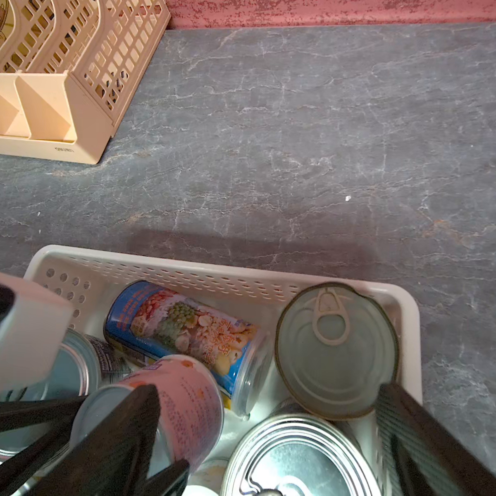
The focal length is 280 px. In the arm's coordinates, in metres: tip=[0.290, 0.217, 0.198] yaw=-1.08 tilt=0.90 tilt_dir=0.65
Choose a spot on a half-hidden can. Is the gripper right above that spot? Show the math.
Half-hidden can: pixel (158, 324)
Where the gripper would land: (290, 392)
Error right in the image: about -0.115 m
Error up in the image: about 0.046 m
Image right, in the arm's axes = (cos(yaw), sin(yaw)) = (cos(-1.08), sin(-1.08)) = (0.471, -0.882)
Image up, in the arm's axes = (-sin(yaw), cos(yaw)) = (0.882, 0.471)
Move = error right * image right + error up * image up = -0.115 * (0.471, -0.882) + 0.046 * (0.882, 0.471) = (-0.014, 0.123) m
Goal = tip + move = (0.290, 0.217) + (-0.014, 0.123) = (0.276, 0.340) m
Distance to move = sqrt((-0.014)^2 + 0.123^2) = 0.124 m
Lined up (within 0.02 m)? 0.124 >= 0.02, so no
